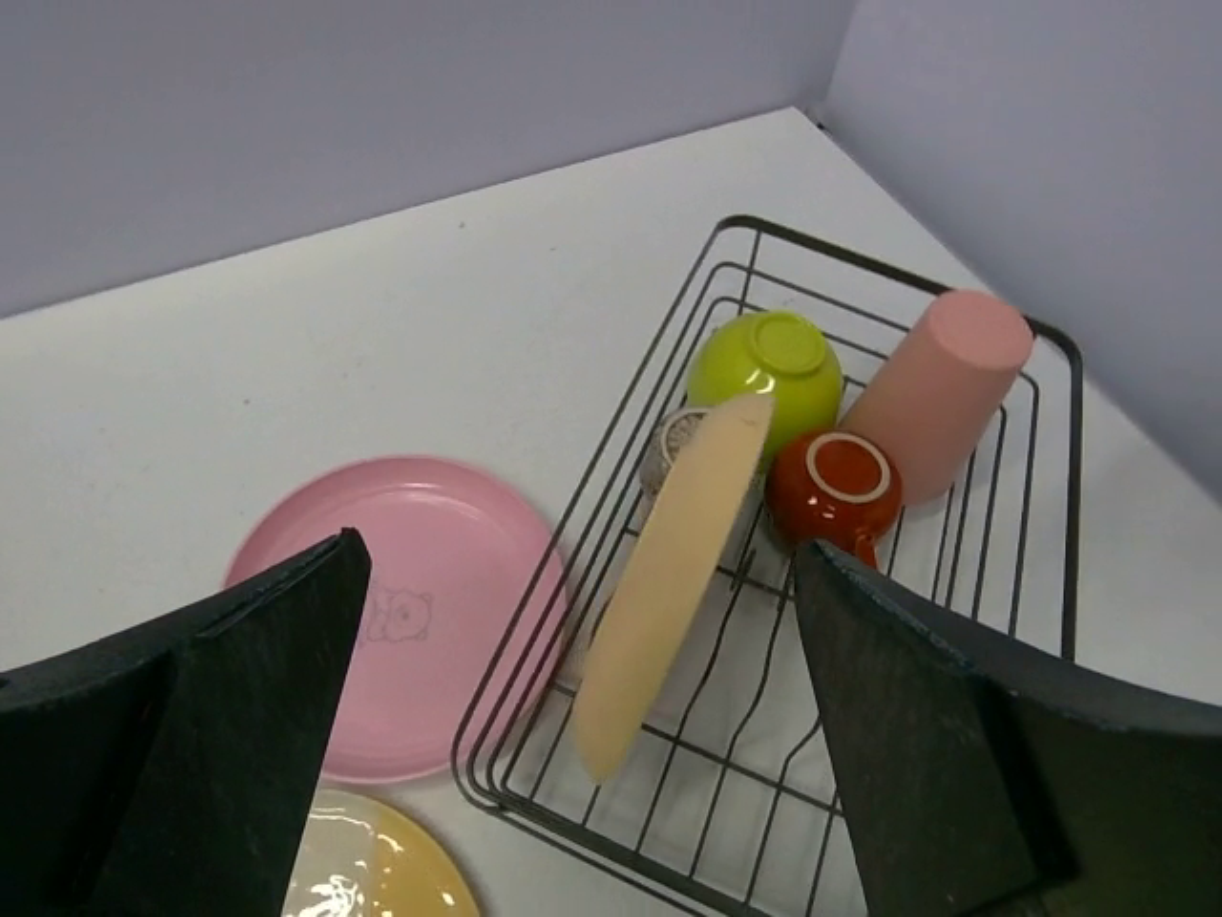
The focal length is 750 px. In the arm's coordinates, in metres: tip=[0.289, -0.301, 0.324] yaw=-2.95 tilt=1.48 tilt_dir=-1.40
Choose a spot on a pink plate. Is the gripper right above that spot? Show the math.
Pink plate: at (392, 633)
Going straight down, the gripper lands at: (523, 811)
Error right in the picture ~ -0.085 m
Error up in the picture ~ 0.097 m
Picture right, in the arm's axes = (cos(yaw), sin(yaw)) = (cos(-2.95), sin(-2.95)) = (-0.982, -0.190)
Picture up, in the arm's axes = (-sin(yaw), cos(yaw)) = (0.190, -0.982)
Move = error right * picture right + error up * picture up = -0.085 * (-0.982, -0.190) + 0.097 * (0.190, -0.982) = (0.102, -0.079) m
Target = tip + move = (0.289, -0.301) + (0.102, -0.079) = (0.391, -0.380) m
Distance to move = sqrt(0.102**2 + (-0.079)**2) = 0.129 m
Lined up (within 0.02 m)? 0.129 >= 0.02, so no
